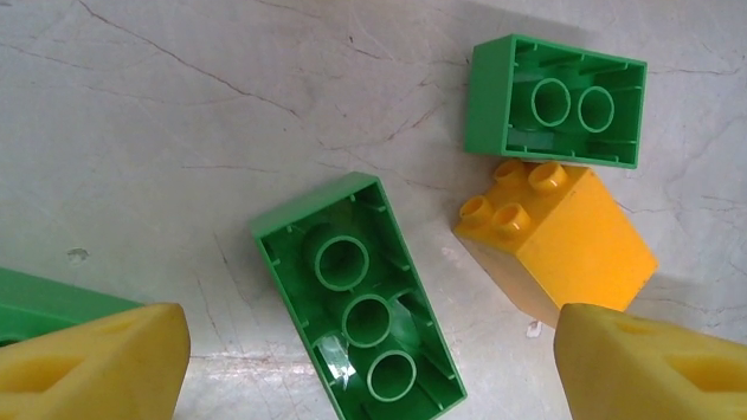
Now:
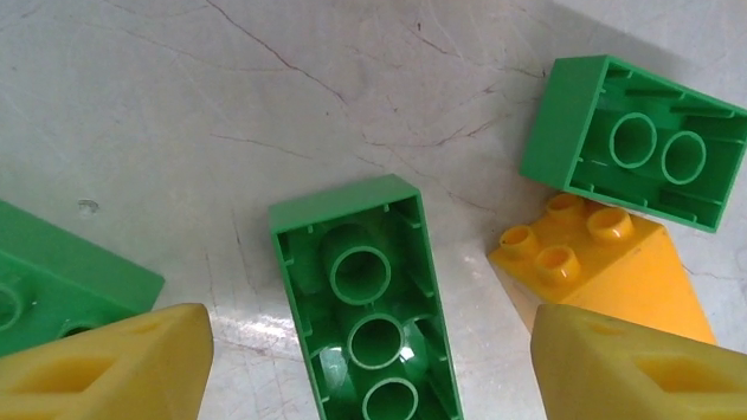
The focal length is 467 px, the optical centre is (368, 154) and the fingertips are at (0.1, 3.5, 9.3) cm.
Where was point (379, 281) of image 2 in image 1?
[359, 266]
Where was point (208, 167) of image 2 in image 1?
[185, 197]
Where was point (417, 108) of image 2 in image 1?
[363, 110]
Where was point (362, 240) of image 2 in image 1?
[338, 232]
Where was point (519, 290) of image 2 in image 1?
[484, 253]
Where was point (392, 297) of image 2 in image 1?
[374, 281]
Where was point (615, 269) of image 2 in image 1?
[557, 212]
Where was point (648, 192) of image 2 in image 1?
[575, 145]
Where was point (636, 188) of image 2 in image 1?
[565, 144]
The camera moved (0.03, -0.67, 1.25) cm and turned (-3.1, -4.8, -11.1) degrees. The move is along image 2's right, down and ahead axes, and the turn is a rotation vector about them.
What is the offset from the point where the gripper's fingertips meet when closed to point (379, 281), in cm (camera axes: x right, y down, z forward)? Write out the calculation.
Match in image 1: (359, 266)
Lens distortion: small
With the camera's turn undone = (359, 266) rotated by (3.1, 4.8, 11.1) degrees = (379, 240)
Shift in y = 240 − 281 = -41 px
Pixels from centre = 240 − 154 = 86 px
Depth = (focal length × move down − pixels from centre × move ahead) ÷ shift = (467 × (-0.67) − 86 × 1.25) ÷ (-41) = (-312.89 − 107.5) ÷ (-41) = -420.39 ÷ (-41) = 10.3 cm
Right of the camera = (x − centre x) × depth ÷ focal length = (379 − 368) × 10.3 ÷ 467 = 0.2 cm
Down from the camera = (y − centre y) × depth ÷ focal length = (281 − 154) × 10.3 ÷ 467 = 2.8 cm
Offset = (right, down, depth) − fingertips = (0.2, 2.8, 10.3) − (0.1, 3.5, 9.3) = (0.1, -0.7, 1.0) cm
Between the fingers? maybe
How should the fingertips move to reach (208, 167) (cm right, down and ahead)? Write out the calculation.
Match in image 1: (185, 197)
Lens distortion: small
With the camera's turn undone = (185, 197) rotated by (3.1, 4.8, 11.1) degrees = (227, 140)
Shift in y = 140 − 167 = -27 px
Pixels from centre = 140 − 154 = -14 px
Depth = (focal length × move down − pixels from centre × move ahead) ÷ shift = (467 × (-0.67) − (-14) × 1.25) ÷ (-27) = (-312.89 − (-17.5)) ÷ (-27) = -295.39 ÷ (-27) = 10.9 cm
Right of the camera = (x − centre x) × depth ÷ focal length = (208 − 368) × 10.9 ÷ 467 = -3.7 cm
Down from the camera = (y − centre y) × depth ÷ focal length = (167 − 154) × 10.9 ÷ 467 = 0.3 cm
Offset = (right, down, depth) − fingertips = (-3.7, 0.3, 10.9) − (0.1, 3.5, 9.3) = (-3.8, -3.2, 1.6) cm
Between the fingers? no
